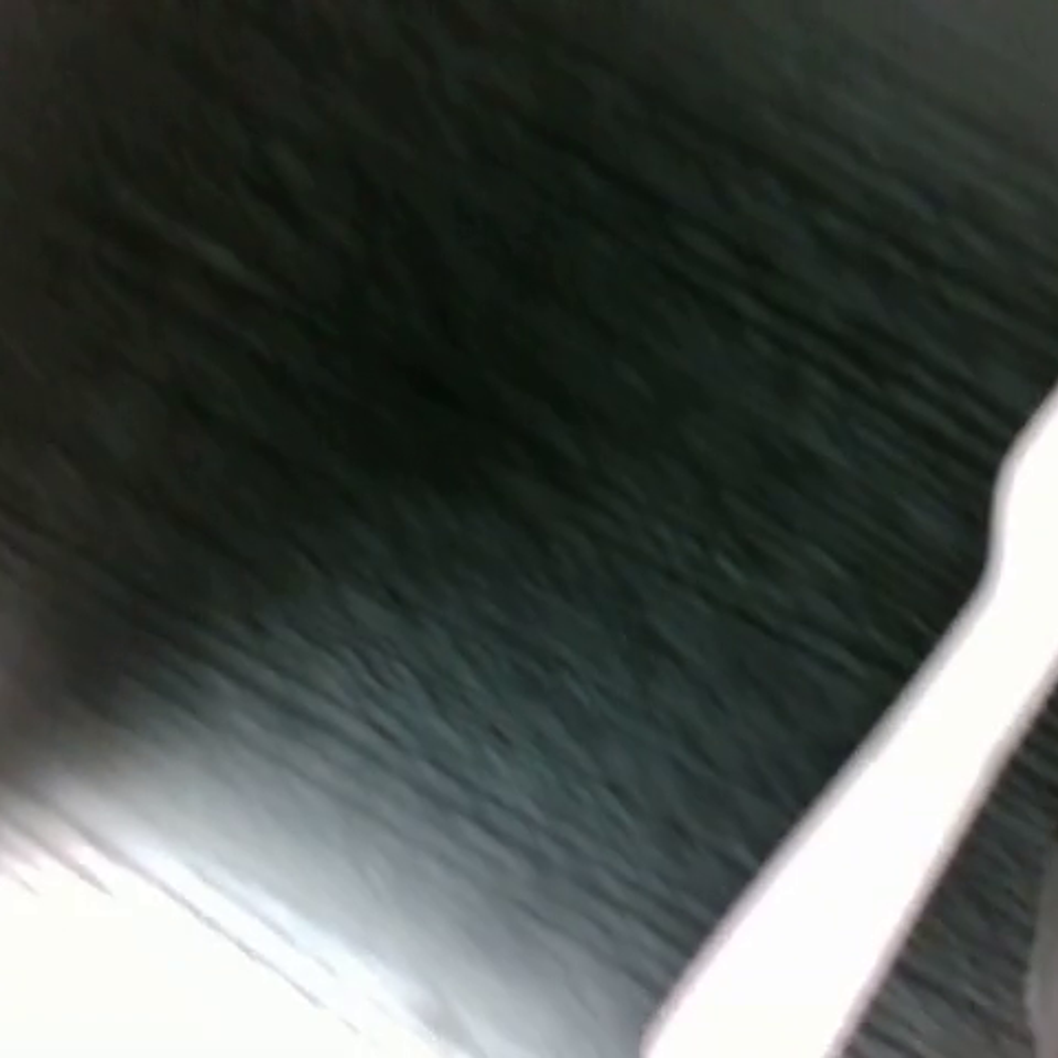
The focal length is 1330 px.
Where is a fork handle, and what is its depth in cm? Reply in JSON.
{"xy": [790, 970], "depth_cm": 23.5}
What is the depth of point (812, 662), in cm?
23.1
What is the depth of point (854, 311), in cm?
22.3
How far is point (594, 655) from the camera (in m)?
0.236
